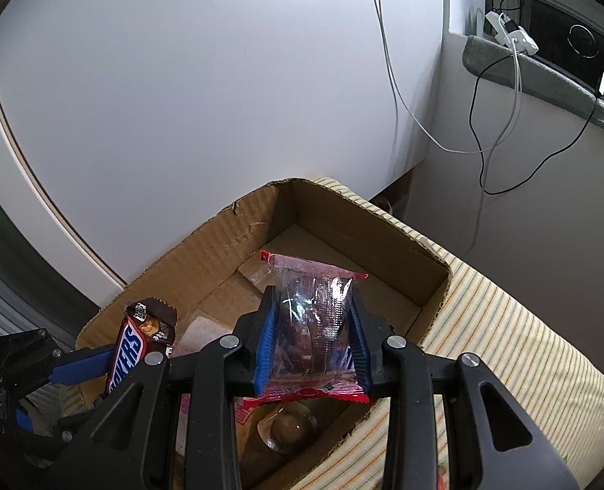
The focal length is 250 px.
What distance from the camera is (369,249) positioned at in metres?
0.208

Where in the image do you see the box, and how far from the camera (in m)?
(209, 251), 0.206 m

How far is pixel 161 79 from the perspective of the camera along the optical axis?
0.141m

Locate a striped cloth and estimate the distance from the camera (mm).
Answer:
(491,320), 172 mm

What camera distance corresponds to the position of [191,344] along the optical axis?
0.518 ft

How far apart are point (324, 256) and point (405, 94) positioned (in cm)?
32.2

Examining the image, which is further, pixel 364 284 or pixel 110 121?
pixel 364 284

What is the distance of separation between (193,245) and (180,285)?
39mm

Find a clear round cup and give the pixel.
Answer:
(287, 426)

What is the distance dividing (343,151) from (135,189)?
0.271 m

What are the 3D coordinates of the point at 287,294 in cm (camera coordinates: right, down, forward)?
(-0.6, 2.0, 10.3)

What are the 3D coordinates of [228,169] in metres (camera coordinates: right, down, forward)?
(-0.075, -0.076, 0.239)

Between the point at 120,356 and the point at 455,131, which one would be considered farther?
the point at 455,131

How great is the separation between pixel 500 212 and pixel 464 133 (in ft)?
0.634

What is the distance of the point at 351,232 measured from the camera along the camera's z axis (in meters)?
0.213

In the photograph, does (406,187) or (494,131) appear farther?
(406,187)

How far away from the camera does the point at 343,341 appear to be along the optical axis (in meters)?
0.097

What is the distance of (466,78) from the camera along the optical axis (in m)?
0.320

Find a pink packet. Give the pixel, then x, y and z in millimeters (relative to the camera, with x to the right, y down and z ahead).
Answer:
[193, 328], at (-80, 63, 167)

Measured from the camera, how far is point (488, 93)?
0.303 metres

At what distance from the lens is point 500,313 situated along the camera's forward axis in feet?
0.569
